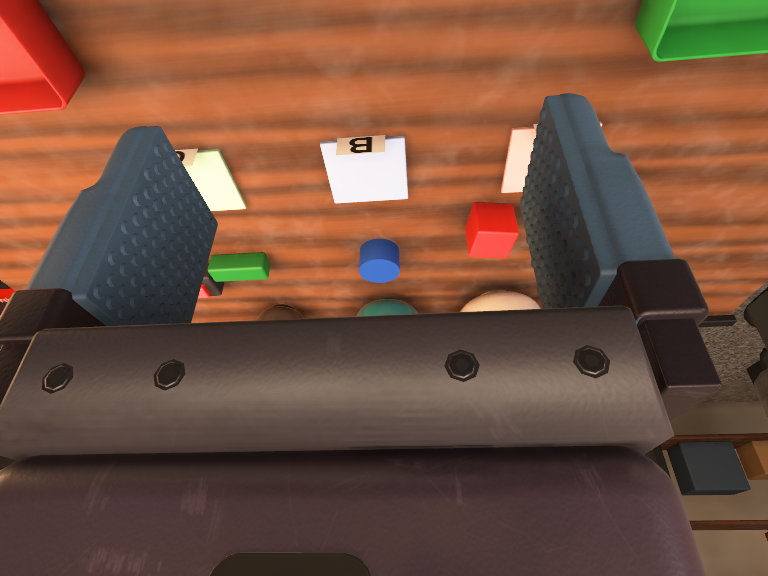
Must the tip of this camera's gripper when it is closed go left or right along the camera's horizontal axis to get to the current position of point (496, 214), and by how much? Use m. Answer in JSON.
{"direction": "right", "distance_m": 0.143}

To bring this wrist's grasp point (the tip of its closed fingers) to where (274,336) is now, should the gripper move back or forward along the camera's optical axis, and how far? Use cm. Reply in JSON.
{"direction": "back", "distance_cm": 5.7}

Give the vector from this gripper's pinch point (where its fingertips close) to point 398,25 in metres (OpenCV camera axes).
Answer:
(0.020, -0.187, 0.254)

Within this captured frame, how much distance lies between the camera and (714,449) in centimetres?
265.0

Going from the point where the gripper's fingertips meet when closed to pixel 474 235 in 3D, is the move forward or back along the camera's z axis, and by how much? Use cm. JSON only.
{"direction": "forward", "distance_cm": 41.6}

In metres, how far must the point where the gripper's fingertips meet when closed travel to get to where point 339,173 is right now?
0.397

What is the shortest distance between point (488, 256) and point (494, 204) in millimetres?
64

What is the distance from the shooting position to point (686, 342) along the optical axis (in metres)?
0.070

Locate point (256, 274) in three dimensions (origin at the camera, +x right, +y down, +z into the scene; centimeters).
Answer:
(-17.9, -1.9, 63.4)

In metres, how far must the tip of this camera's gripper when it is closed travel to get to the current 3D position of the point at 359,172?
0.394

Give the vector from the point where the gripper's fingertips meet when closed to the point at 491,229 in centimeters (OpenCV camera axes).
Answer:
(13.4, -3.5, 40.4)

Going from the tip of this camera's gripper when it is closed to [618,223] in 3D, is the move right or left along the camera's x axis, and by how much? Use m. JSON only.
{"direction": "right", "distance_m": 0.051}

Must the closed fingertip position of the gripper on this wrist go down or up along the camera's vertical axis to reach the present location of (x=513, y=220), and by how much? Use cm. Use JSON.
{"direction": "up", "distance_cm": 4.7}

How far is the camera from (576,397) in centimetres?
6.0

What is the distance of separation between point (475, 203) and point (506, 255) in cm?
7.6

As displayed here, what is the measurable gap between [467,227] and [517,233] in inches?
2.78

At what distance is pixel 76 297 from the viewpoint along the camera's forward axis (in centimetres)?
8.7

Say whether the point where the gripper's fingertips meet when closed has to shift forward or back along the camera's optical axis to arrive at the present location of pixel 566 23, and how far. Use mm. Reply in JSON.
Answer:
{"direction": "forward", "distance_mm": 252}

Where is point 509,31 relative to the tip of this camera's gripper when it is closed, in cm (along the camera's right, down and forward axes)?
(11.4, -18.5, 25.8)

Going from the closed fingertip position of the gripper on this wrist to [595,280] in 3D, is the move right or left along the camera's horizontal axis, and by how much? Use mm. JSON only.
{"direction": "right", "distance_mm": 46}
